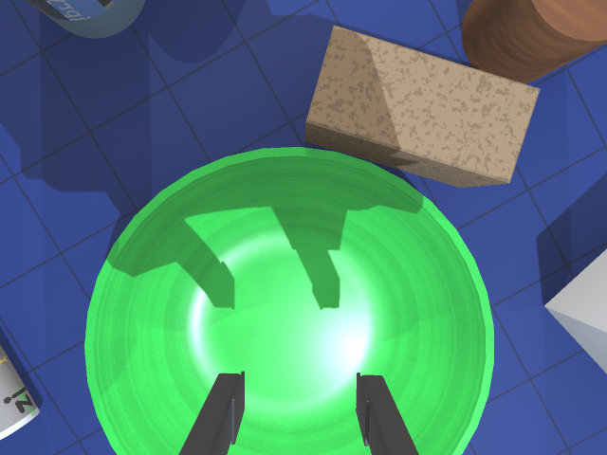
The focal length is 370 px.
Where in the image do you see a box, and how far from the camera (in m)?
(418,112), 0.118 m

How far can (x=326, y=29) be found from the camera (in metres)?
0.153

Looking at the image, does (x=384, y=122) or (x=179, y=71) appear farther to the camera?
(x=179, y=71)

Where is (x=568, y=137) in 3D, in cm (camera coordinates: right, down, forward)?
(11.2, -3.8, 15.7)

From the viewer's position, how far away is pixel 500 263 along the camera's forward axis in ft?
0.526

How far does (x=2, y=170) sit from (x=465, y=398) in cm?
20.5

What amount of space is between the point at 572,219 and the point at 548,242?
0.045ft

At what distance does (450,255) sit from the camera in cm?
13.3

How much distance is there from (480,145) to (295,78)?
0.078 meters

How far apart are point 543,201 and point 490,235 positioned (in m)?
0.027

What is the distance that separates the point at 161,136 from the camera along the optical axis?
155 mm

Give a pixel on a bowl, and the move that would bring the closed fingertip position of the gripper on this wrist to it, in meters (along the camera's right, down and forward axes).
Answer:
(288, 309), offset (-0.005, -0.016, 0.043)

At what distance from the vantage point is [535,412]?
165 millimetres

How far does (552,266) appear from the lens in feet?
0.527

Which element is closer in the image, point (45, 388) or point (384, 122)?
point (384, 122)

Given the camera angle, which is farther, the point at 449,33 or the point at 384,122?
the point at 449,33

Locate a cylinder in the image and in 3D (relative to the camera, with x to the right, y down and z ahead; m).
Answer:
(531, 35), at (0.073, -0.062, 0.120)

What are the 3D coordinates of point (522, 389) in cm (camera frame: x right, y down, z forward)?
(9.6, 7.1, 16.4)

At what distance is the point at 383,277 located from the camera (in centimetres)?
15.4

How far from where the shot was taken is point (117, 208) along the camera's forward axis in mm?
157
